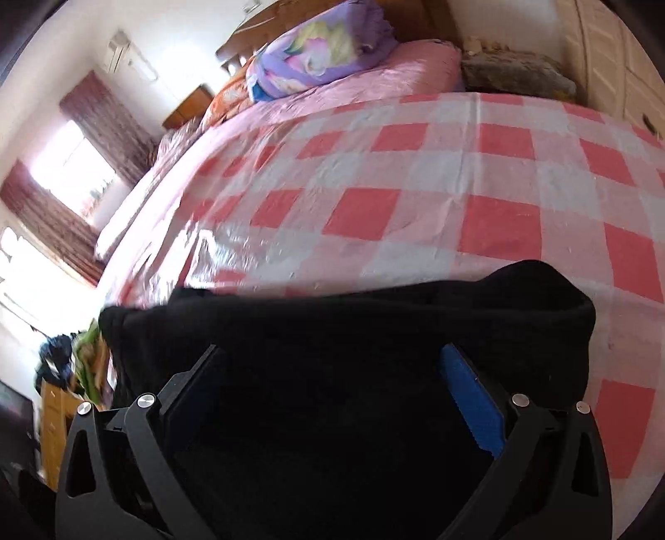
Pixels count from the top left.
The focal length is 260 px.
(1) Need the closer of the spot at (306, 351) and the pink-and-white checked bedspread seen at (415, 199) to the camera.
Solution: spot at (306, 351)
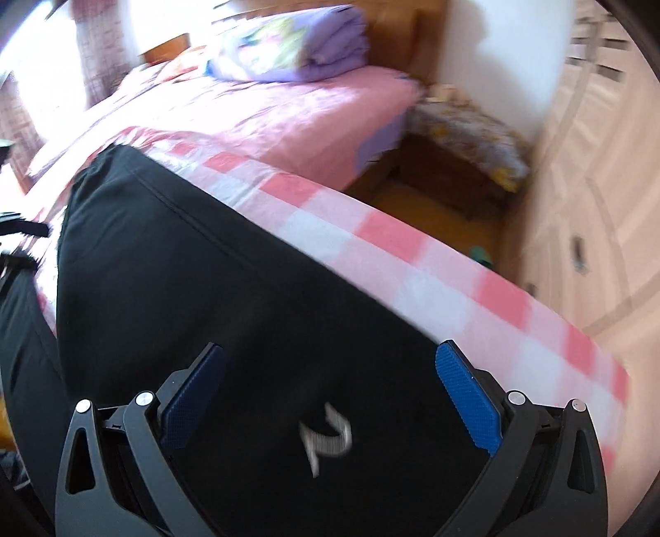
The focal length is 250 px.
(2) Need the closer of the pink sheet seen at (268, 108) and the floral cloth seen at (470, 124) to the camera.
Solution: pink sheet
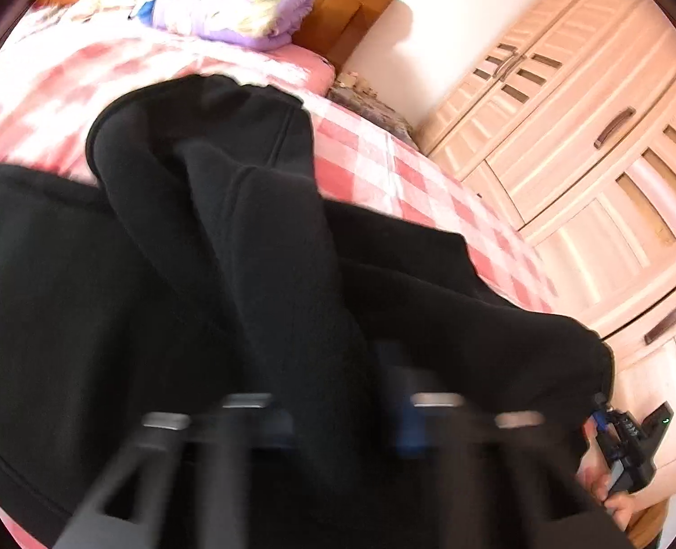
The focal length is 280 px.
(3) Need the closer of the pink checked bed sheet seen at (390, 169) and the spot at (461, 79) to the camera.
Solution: pink checked bed sheet seen at (390, 169)
